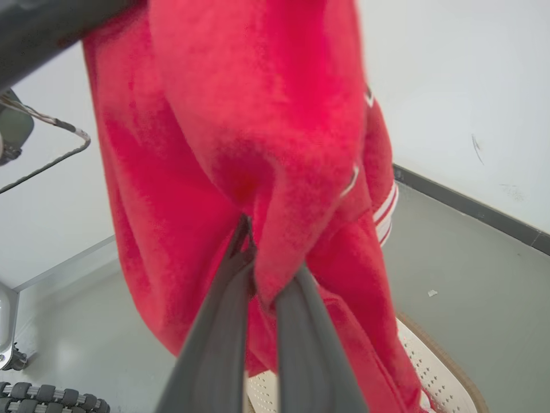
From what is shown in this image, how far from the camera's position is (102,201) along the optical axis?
0.646 metres

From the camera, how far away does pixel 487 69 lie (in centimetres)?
49.6

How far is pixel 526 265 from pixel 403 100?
16.14 inches

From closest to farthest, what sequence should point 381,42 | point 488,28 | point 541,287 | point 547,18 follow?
point 547,18, point 488,28, point 541,287, point 381,42

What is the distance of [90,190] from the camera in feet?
2.020

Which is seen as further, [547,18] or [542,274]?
[542,274]

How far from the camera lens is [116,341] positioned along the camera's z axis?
0.590m

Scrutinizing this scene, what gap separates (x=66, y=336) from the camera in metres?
0.612

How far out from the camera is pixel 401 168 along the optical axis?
76.5 cm

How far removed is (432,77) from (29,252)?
97.7 centimetres

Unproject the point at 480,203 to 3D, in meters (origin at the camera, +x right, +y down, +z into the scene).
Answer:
(0.440, -0.007, 0.643)

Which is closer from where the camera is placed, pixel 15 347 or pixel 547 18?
pixel 547 18

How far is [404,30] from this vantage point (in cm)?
56.9

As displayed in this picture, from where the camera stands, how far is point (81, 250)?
2.261ft

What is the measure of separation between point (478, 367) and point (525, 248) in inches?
11.01

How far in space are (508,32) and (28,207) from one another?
0.949 meters

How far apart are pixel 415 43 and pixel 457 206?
37.0cm

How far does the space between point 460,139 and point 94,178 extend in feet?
2.597

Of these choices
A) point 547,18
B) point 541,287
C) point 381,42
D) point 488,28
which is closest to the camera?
point 547,18

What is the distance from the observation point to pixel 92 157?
0.588m

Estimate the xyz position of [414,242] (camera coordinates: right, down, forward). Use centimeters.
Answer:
(30.4, 8.0, 64.8)

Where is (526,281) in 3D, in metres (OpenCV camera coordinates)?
(0.463, 0.138, 0.550)

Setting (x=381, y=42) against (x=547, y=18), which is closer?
(x=547, y=18)
